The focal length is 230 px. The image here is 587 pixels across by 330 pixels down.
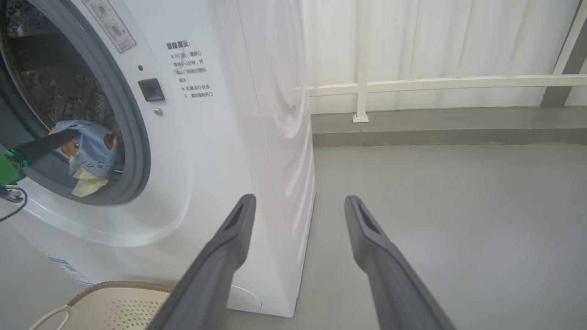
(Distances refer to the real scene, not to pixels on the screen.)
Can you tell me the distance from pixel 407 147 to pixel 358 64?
43.8 centimetres

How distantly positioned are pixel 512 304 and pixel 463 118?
2.863 ft

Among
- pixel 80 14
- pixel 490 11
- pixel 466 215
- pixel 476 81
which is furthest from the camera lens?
pixel 476 81

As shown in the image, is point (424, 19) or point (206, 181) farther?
point (424, 19)

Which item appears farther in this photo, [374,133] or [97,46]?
[374,133]

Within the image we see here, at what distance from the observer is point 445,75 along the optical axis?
0.99m

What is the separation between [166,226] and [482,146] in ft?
3.87

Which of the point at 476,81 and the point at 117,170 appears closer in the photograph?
the point at 117,170

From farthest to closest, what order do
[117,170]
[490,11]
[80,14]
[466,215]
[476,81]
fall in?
[476,81], [490,11], [466,215], [117,170], [80,14]

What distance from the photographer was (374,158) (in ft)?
3.19

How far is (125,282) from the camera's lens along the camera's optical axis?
1.405ft

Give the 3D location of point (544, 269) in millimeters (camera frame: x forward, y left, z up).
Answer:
(474, -565, -200)

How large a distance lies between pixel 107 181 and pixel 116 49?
0.21m

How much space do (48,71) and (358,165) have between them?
3.135 ft

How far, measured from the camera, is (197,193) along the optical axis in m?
0.28

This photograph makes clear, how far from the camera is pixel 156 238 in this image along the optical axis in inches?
14.58

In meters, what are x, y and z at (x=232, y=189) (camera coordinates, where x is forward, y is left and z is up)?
(0.269, 0.072, -0.009)

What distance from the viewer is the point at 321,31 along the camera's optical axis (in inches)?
38.50

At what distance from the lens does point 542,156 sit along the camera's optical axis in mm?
817

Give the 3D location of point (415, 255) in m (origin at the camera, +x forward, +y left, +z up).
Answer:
(0.556, -0.304, -0.186)

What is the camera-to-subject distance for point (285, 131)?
1.230ft

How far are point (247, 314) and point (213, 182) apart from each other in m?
0.36

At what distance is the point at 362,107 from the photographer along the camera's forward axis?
1.09 m
